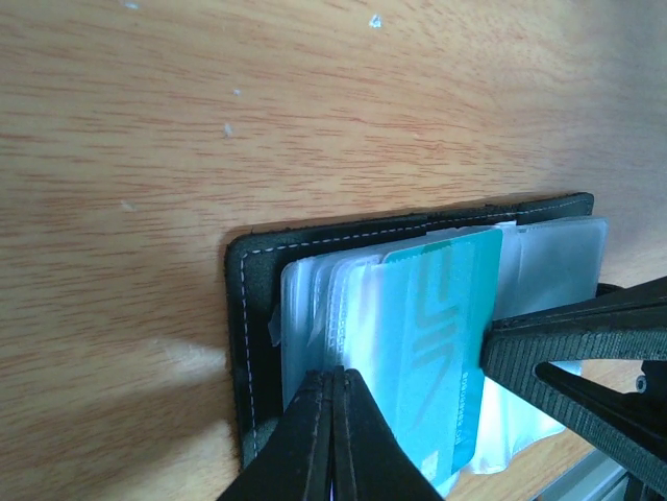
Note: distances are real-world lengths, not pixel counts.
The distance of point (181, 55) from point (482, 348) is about 11.6 cm.
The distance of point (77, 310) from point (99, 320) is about 0.4 cm.
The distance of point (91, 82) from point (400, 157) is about 7.1 cm.
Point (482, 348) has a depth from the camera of 13.1 cm.
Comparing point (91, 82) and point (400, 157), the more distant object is point (400, 157).
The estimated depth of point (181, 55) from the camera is 7.2 cm.
